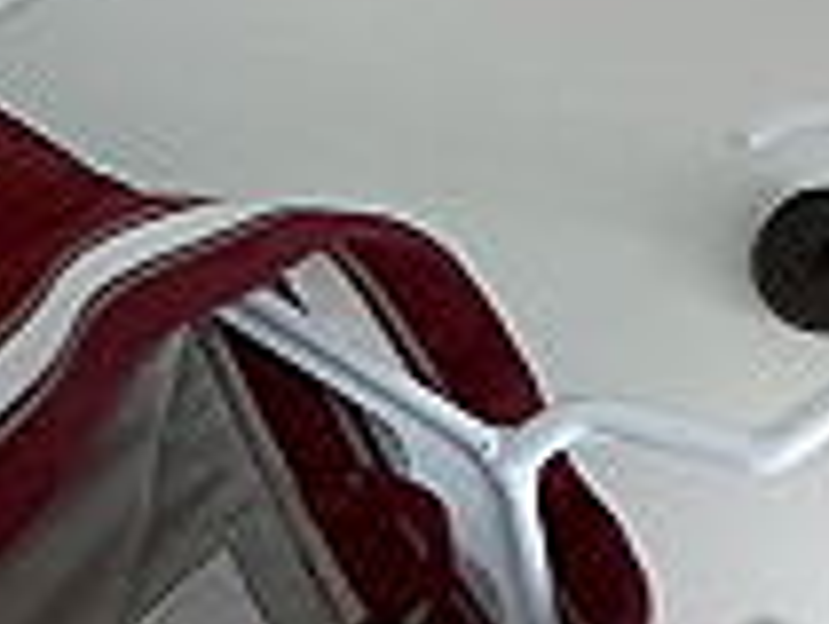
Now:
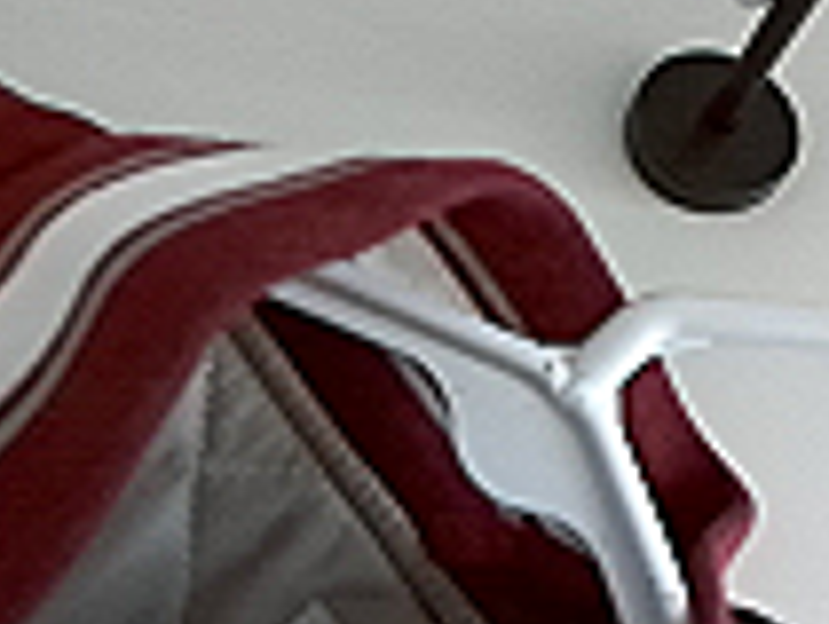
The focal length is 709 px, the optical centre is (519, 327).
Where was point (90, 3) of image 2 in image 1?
[339, 127]
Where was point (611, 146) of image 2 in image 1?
[738, 268]
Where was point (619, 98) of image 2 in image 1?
[751, 225]
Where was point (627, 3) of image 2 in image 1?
[769, 138]
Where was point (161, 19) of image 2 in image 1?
[388, 141]
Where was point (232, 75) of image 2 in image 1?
[436, 189]
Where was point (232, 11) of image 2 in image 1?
[441, 136]
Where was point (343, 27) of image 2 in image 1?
[525, 152]
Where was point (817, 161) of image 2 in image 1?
out of view
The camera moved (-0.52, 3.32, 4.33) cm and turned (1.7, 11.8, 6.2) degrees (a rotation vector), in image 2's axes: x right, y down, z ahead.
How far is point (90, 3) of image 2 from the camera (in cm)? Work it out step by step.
Same point in image 1: (339, 127)
Lens distortion: small
Without the rotation = (339, 127) rotated by (-1.7, -11.8, -6.2) degrees = (153, 165)
Shift in y = 165 − 3 = 162 px
Pixels from centre = 165 − 327 = -162 px
Depth = (focal length × move down − pixels from centre × move ahead) / shift = (709 × 3.32 − (-162) × 4.33) / 162 = (2353.88 − (-701.46)) / 162 = 3055.34 / 162 = 18.9 cm
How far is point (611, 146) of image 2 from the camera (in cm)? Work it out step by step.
Same point in image 1: (738, 268)
Lens distortion: small
Without the rotation = (738, 268) rotated by (-1.7, -11.8, -6.2) degrees = (579, 276)
Shift in y = 276 − 146 = 130 px
Pixels from centre = 276 − 327 = -51 px
Depth = (focal length × move down − pixels from centre × move ahead) / shift = (709 × 3.32 − (-51) × 4.33) / 130 = (2353.88 − (-220.83)) / 130 = 2574.71 / 130 = 19.8 cm
